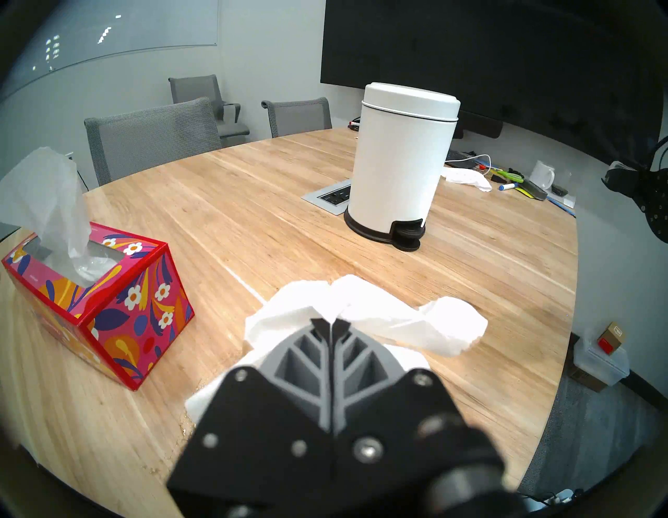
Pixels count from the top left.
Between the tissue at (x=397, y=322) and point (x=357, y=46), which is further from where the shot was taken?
point (x=357, y=46)
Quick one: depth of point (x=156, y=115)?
74.7 cm
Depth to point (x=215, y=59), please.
206.5 cm
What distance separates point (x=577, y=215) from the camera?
95.1 cm
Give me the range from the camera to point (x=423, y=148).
39.5 cm
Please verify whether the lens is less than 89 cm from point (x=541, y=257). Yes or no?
yes
